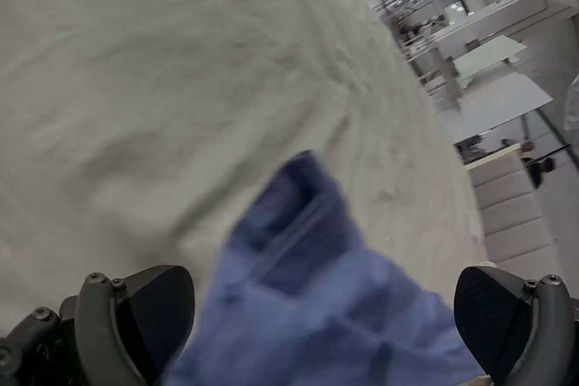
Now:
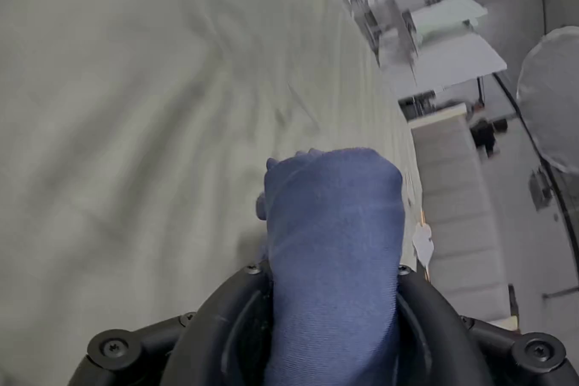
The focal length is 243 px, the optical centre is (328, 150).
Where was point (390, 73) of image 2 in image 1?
[441, 118]
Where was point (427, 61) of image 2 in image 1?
[474, 105]
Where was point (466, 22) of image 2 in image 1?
[506, 60]
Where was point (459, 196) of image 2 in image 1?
[521, 232]
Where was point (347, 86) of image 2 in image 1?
[422, 127]
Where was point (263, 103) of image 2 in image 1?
[379, 132]
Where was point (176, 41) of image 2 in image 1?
[318, 68]
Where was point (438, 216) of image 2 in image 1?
[500, 253]
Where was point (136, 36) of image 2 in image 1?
[291, 56]
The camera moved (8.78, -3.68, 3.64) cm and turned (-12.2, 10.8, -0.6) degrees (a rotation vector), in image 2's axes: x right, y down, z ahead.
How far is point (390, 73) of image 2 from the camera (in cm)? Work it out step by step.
In image 1: (441, 118)
Lens distortion: too large to triangulate
Estimated depth ~ 350.9 cm
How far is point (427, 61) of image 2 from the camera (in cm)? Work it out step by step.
In image 1: (474, 105)
Lens distortion: too large to triangulate
Estimated depth ~ 324.6 cm
